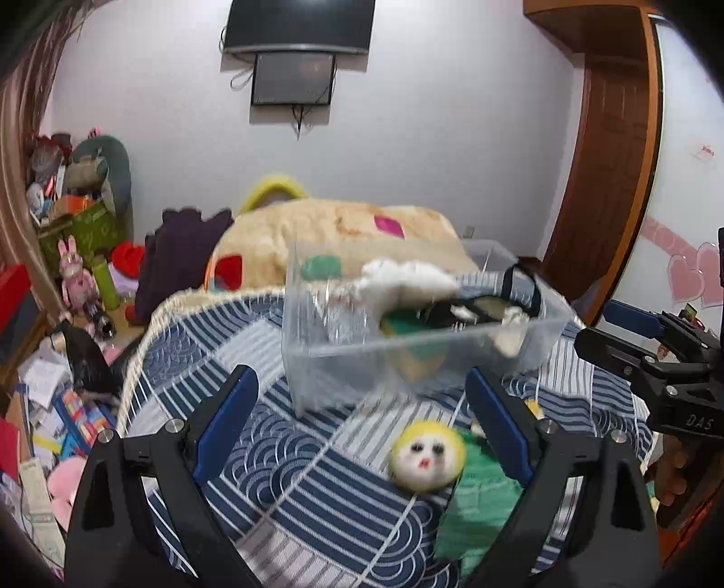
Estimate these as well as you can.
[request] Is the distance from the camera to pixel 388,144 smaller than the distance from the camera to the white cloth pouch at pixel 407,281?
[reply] no
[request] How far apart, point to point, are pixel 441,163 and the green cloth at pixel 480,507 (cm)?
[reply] My estimate is 170.0 centimeters.
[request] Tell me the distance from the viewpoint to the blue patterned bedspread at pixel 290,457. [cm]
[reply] Its depth is about 16.8 centimeters.
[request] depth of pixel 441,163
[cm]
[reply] I'd say 149.8 centimeters.
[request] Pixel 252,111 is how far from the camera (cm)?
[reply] 110.4 centimeters, roughly.
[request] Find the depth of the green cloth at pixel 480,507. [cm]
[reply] Looks like 11.2 centimeters.
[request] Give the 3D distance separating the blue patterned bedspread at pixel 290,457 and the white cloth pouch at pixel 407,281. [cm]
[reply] Roughly 16.8 centimeters in a straight line.
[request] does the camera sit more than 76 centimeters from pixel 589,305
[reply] yes
